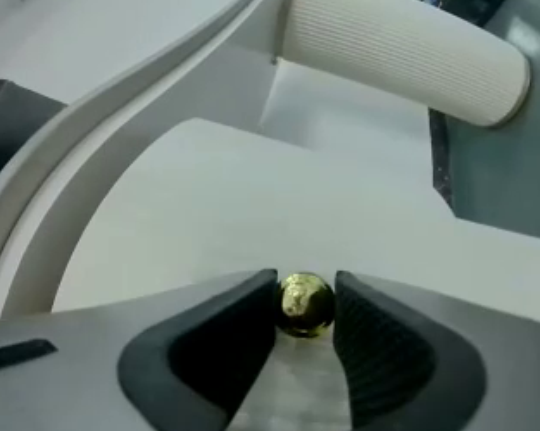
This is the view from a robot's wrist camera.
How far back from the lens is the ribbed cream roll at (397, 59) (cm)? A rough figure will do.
50
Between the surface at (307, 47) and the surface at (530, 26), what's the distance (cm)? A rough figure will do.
70
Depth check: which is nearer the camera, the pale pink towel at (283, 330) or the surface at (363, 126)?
not visible
